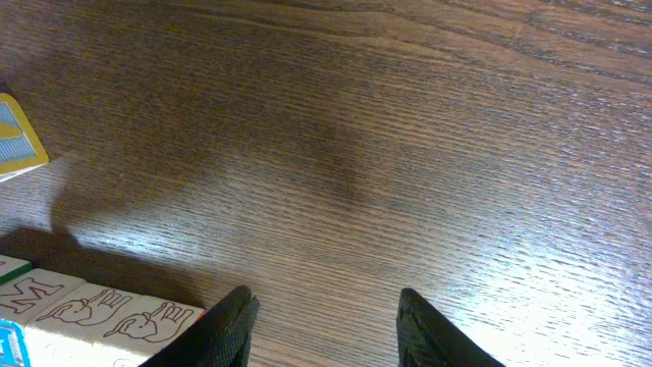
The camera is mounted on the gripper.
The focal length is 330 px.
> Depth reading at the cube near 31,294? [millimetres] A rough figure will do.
143 millimetres.
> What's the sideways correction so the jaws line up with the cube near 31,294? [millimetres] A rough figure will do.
Left by 128 millimetres.
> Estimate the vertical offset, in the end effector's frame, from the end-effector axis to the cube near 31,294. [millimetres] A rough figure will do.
Down by 33 millimetres.
